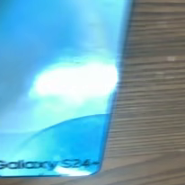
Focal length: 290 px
camera-to-spot at pixel (95,65) distance = 15.1 cm
the phone located at (45,58)–the spot at pixel (124,98) distance = 5.8 cm
the phone located at (45,58) camera depth = 14.4 cm
farthest of the spot at pixel (99,143) and the spot at pixel (107,67) = The spot at pixel (99,143)
lens-to-spot at pixel (124,98) distance = 17.8 cm
greater camera distance (the spot at pixel (156,125), the spot at pixel (102,90)) = The spot at pixel (156,125)
depth to the spot at pixel (173,75) = 17.4 cm
